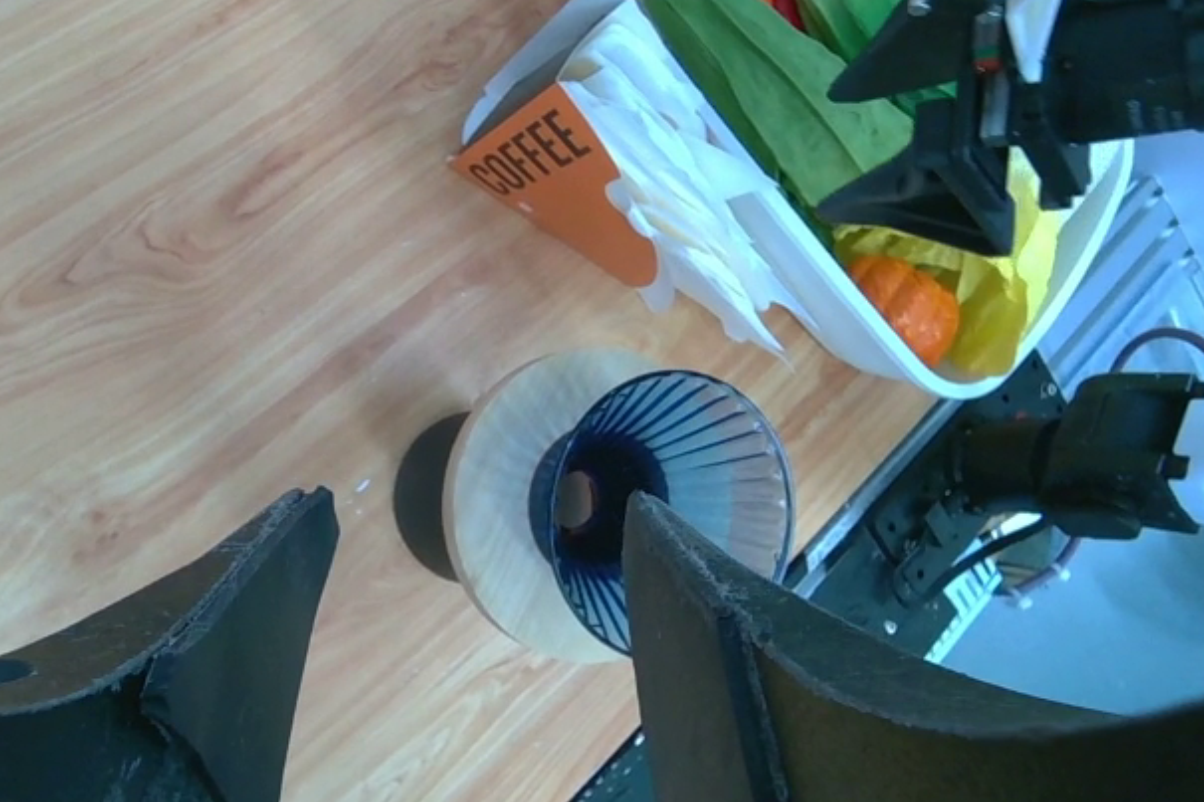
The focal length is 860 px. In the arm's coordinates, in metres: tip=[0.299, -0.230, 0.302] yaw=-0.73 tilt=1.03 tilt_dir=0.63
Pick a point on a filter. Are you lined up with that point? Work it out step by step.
Filter: at (675, 440)
Where the gripper would land, going straight down: (266, 495)
Error right in the picture ≈ 0.128 m
Error up in the picture ≈ 0.023 m
Picture right, in the arm's axes = (cos(yaw), sin(yaw)) = (cos(-0.73), sin(-0.73)) = (0.745, -0.667)
Picture up, in the arm's axes = (-sin(yaw), cos(yaw)) = (0.667, 0.745)
Move = error right * picture right + error up * picture up = 0.128 * (0.745, -0.667) + 0.023 * (0.667, 0.745) = (0.111, -0.068) m
Goal = tip + move = (0.299, -0.230) + (0.111, -0.068) = (0.410, -0.298) m
Length of the move = sqrt(0.111^2 + (-0.068)^2) = 0.130 m
Lined up (within 0.02 m)? 0.130 >= 0.02, so no
